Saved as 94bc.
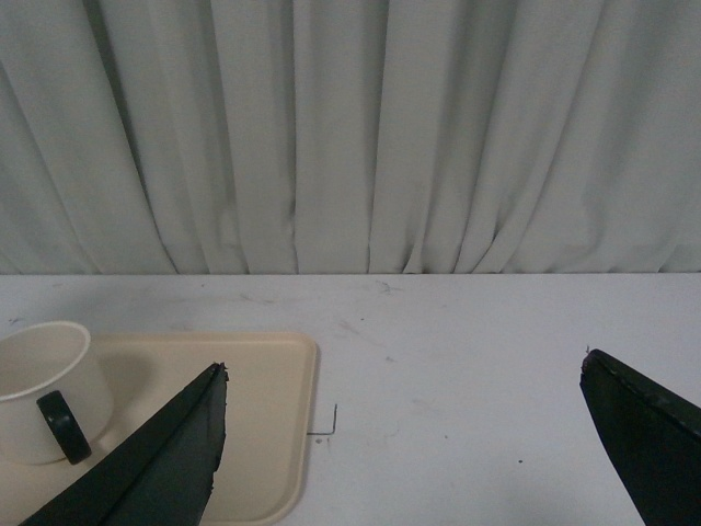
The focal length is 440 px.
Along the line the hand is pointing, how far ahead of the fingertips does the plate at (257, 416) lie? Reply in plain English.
Looking down the gripper's axis, the fingertips are behind the plate at (257, 416) by 8.3 in.
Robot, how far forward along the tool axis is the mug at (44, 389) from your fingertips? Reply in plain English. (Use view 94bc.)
Counting only the direction the gripper points, the mug at (44, 389) is ahead of the jaw tips by 6.1 in.
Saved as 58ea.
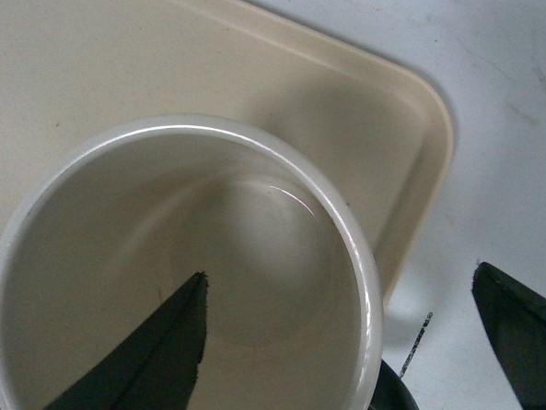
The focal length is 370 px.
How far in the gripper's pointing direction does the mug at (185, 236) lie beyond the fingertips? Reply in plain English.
Depth-wise, along the approach, the mug at (185, 236) lies in front of the fingers by 2.4 in.
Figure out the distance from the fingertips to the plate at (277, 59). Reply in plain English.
The plate at (277, 59) is located 4.7 in from the end effector's fingertips.
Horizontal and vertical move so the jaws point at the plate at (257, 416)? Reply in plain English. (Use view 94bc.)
The sideways and vertical offset from the gripper's axis to the plate at (257, 416) is 3.8 in to the left and 10.2 in down.
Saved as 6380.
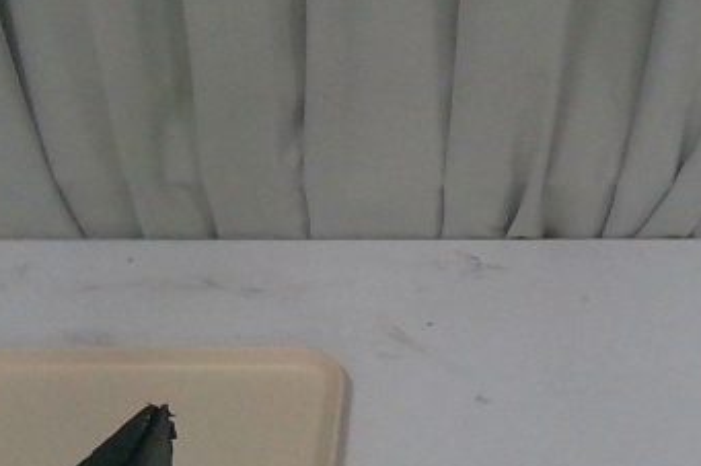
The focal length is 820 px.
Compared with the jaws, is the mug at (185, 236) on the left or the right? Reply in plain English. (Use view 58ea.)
To center on the mug at (185, 236), the arm must translate left.
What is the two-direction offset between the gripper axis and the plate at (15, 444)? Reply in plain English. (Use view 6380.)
To aim the arm at the plate at (15, 444), jog it 8.9 in to the left and 10.3 in down.
